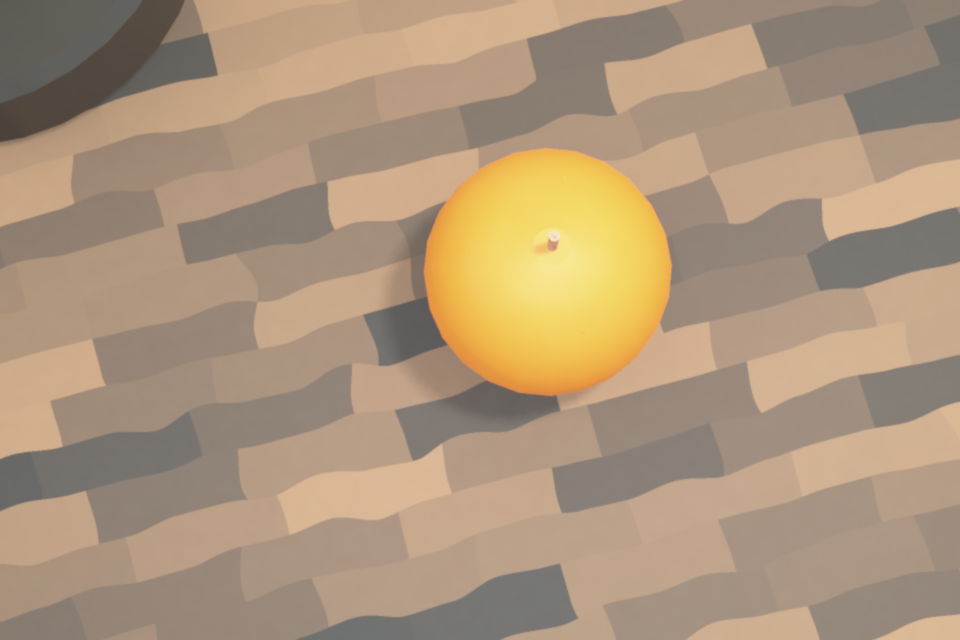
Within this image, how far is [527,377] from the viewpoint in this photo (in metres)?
0.362

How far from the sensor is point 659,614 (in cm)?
39.1

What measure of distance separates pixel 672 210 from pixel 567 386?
71mm

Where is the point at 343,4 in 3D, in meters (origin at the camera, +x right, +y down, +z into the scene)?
(-0.039, -0.090, 0.421)

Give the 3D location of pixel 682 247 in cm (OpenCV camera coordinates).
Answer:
(5.6, -2.0, 40.8)

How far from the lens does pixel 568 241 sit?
1.147 feet

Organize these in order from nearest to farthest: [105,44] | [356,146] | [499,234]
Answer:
[499,234] < [105,44] < [356,146]

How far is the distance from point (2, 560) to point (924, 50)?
0.289 meters

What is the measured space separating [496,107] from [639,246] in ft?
0.263

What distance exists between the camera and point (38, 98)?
389mm

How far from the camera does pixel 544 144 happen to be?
41.4 cm

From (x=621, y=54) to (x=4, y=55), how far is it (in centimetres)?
16.6

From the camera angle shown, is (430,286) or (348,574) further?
(348,574)

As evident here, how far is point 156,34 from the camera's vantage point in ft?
1.342

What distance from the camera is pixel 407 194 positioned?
1.349 ft

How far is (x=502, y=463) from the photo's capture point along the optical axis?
1.305 ft

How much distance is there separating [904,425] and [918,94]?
9.4cm

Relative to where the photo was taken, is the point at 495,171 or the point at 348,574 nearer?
the point at 495,171

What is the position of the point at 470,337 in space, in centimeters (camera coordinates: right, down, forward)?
(-0.2, 0.4, 36.0)

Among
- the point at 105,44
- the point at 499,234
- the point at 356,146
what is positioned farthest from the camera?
the point at 356,146

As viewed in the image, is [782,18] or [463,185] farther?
[782,18]

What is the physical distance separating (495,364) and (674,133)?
97 mm

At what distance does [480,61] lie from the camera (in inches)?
16.46
